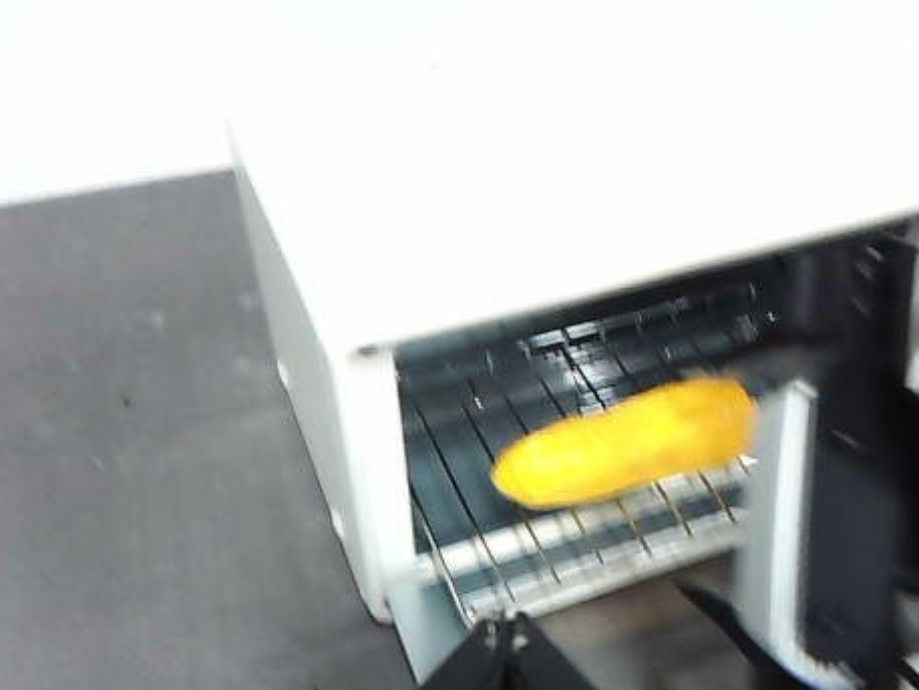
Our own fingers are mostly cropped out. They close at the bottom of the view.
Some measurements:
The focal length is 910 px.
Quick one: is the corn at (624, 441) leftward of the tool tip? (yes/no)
no
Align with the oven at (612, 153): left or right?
right
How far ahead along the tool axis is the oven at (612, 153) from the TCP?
31.9 centimeters
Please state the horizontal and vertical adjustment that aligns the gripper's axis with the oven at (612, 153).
4.6 centimeters right and 5.6 centimeters up
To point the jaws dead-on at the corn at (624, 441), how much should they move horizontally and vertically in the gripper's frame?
5.4 centimeters right and 6.9 centimeters down
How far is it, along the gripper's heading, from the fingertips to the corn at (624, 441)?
29.2 centimeters
